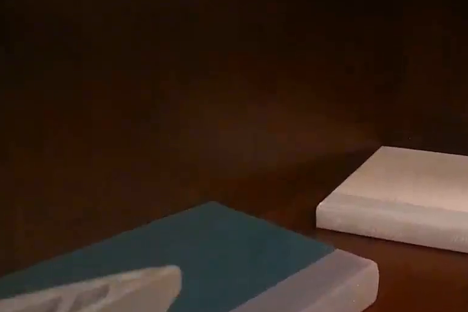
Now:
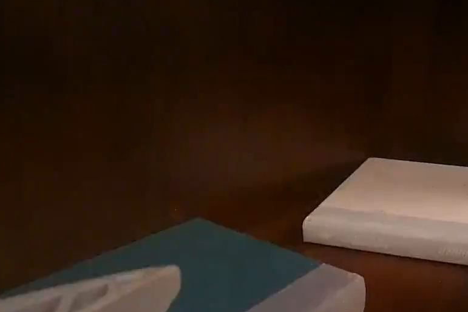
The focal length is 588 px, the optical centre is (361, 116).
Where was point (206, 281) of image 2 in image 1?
[221, 264]
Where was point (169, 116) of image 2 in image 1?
[186, 99]
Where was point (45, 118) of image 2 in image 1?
[65, 98]
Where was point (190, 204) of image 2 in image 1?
[205, 187]
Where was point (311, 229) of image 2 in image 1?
[324, 215]
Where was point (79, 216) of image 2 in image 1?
[96, 196]
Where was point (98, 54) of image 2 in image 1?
[118, 36]
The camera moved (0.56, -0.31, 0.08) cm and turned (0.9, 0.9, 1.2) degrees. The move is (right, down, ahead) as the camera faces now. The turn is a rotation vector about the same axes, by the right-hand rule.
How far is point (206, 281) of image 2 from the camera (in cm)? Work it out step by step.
Match in image 1: (221, 264)
Lens distortion: small
Without the rotation = (221, 264) rotated by (-0.9, -0.9, -1.2) degrees = (214, 277)
Disparity in x = 214 − 206 = 8 px, too small to triangulate
Estimated depth ≈ 36.8 cm
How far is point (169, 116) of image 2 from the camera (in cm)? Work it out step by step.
Match in image 1: (186, 99)
Lens distortion: small
Without the rotation = (186, 99) rotated by (-0.9, -0.9, -1.2) degrees = (176, 112)
Disparity in x = 176 − 169 = 7 px, too small to triangulate
Estimated depth ≈ 43.5 cm
